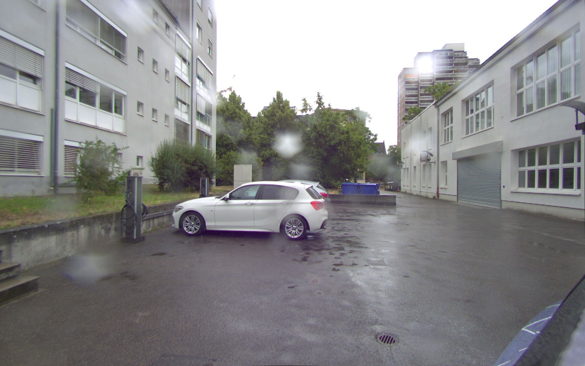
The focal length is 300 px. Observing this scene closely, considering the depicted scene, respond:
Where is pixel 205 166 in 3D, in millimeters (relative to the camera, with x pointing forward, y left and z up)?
(14905, 4099, 614)

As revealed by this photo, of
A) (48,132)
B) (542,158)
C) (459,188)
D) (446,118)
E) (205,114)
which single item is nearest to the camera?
(48,132)

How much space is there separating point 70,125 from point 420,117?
106ft

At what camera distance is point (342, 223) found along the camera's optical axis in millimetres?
10619

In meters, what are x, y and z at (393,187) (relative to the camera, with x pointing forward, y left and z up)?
(47.35, -16.38, -1.14)

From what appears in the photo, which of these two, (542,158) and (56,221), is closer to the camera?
(56,221)

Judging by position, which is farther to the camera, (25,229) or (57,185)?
(57,185)

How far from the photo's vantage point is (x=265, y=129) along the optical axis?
4366 centimetres

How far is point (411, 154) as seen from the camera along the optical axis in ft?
124

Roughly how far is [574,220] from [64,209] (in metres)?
16.3

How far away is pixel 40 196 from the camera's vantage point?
9.73 m

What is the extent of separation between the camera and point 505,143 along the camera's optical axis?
55.2ft

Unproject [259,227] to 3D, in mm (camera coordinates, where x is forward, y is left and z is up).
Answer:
(7708, 743, -1165)

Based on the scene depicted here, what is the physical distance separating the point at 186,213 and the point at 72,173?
331 cm

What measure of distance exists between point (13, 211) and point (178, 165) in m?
7.46

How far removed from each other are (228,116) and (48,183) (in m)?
30.7

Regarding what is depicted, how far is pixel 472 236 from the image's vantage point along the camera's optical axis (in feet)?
26.6

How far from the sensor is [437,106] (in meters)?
28.2

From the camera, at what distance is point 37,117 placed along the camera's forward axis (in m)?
11.0

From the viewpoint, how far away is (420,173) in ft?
110

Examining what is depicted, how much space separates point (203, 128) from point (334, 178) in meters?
13.2

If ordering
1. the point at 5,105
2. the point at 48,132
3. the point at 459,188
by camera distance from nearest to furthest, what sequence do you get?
the point at 5,105
the point at 48,132
the point at 459,188

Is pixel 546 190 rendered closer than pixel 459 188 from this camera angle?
Yes
